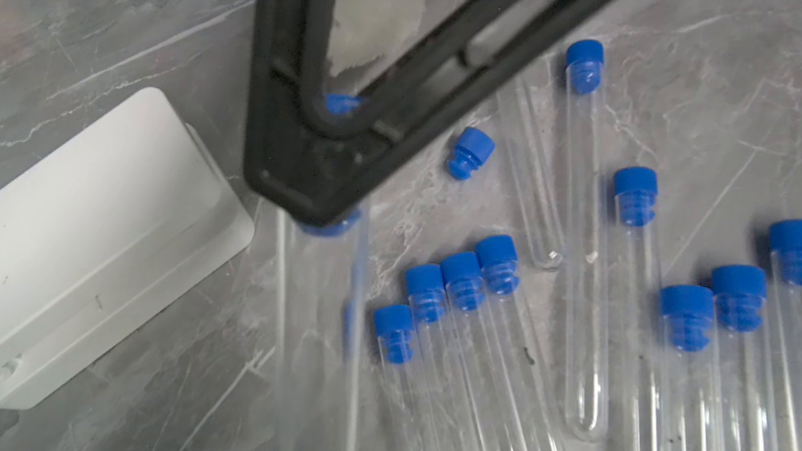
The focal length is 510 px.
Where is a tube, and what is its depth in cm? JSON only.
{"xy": [586, 326], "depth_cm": 20.0}
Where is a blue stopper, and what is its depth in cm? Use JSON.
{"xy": [636, 183], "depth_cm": 20.4}
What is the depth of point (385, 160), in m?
0.078
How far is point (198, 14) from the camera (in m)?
0.313
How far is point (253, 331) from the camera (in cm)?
23.0
